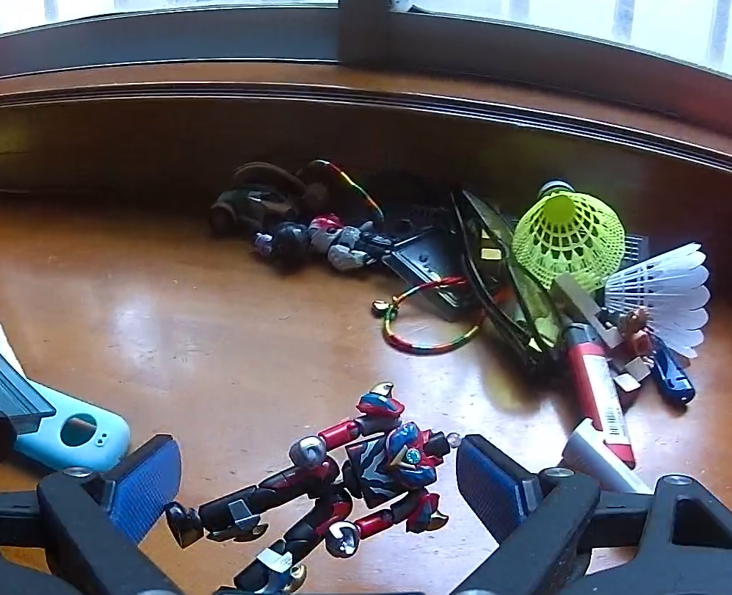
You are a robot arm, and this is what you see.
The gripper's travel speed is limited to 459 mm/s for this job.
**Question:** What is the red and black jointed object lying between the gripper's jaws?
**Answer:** It is a toy action figure.

**Question:** How far apart are the red pen at column 595, row 388 and the green shuttlecock at column 568, row 234 in real space, point to point in millimetres?
**Answer:** approx 99 mm

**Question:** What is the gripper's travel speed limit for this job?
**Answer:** The travel speed limit is 459 mm/s.

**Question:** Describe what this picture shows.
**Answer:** A gripper with blue pads is held over a shiny brown wooden surface by a window, with toys, shuttlecocks, a multicoloured cord and other small items scattered on it.

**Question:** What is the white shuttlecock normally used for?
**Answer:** Playing badminton

